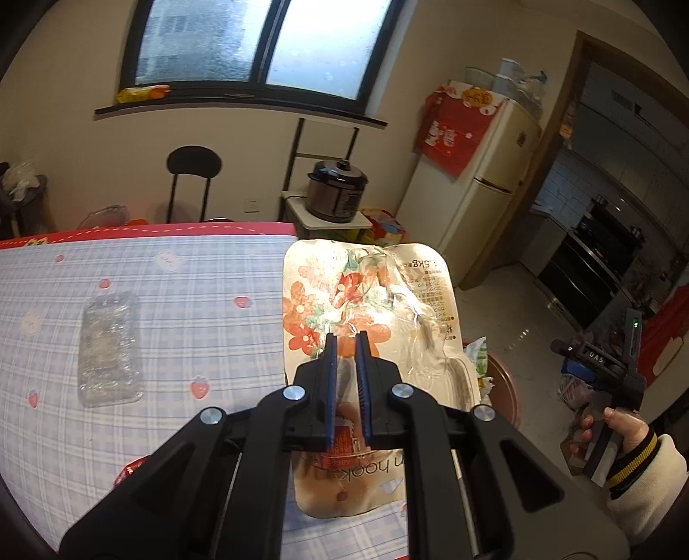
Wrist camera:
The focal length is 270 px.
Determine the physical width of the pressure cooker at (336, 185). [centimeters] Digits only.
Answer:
25.4
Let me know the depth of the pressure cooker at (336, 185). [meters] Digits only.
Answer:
1.149
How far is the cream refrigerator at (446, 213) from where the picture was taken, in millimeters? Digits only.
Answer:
1440
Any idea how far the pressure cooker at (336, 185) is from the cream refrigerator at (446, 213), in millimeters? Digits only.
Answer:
696
